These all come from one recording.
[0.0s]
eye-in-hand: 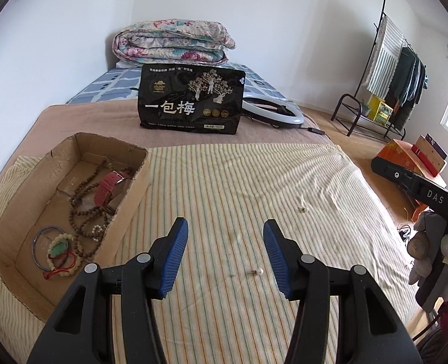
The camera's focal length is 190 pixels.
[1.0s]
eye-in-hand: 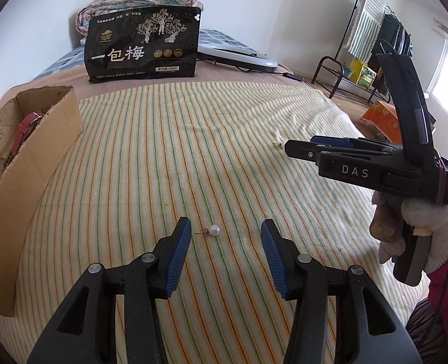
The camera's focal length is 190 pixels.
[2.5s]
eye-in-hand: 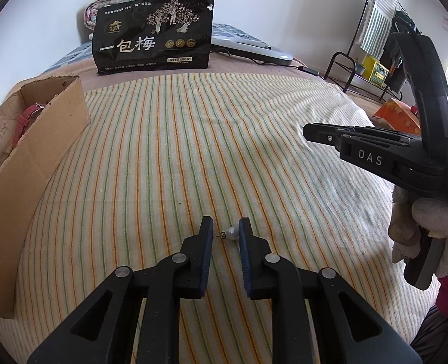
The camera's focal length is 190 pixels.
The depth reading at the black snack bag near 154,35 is 9.6in.
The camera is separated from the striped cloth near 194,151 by 6.5in.
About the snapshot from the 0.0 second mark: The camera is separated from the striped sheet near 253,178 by 13.1in.
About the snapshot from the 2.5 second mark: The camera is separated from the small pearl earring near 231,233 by 4.9in.
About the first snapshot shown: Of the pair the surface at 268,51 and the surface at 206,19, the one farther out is the surface at 268,51.
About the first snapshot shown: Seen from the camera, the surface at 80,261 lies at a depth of 6.4in.
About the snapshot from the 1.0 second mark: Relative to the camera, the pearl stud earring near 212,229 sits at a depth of 5.5in.
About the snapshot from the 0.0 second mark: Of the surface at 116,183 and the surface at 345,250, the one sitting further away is the surface at 345,250.
